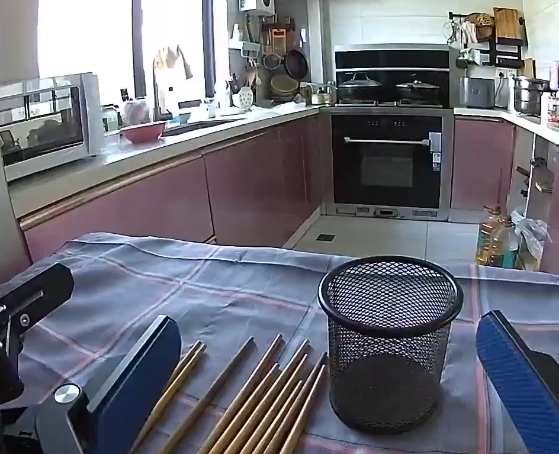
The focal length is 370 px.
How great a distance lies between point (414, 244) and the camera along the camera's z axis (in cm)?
206.7

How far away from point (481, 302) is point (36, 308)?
1.184 ft

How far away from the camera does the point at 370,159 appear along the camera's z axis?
2.386 metres

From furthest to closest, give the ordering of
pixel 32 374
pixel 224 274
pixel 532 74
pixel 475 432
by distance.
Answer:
pixel 532 74, pixel 224 274, pixel 32 374, pixel 475 432

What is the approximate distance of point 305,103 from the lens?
8.775 ft

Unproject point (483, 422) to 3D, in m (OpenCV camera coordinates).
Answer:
(0.136, 0.138, 0.196)

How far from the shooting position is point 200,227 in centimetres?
125.4

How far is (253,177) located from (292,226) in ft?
1.963

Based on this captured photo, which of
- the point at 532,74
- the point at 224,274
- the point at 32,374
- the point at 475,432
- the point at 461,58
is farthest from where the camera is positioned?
the point at 461,58

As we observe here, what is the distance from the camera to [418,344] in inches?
7.10

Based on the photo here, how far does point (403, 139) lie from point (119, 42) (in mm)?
1820

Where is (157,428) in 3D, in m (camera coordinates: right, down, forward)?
(-0.095, 0.148, 0.230)

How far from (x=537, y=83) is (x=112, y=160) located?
206.4 centimetres

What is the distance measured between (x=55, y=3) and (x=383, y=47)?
7.371ft

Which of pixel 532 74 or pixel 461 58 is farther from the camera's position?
pixel 461 58

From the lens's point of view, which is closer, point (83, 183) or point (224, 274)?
point (224, 274)

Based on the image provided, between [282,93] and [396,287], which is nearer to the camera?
[396,287]

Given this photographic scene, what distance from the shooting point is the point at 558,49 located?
145.2cm

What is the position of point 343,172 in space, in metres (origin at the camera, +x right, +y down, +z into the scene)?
(0.446, -0.381, 2.497)

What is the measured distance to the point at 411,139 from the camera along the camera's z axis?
2.216 m

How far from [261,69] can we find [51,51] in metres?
1.740

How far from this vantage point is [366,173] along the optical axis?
2437mm

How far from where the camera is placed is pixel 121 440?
68 mm
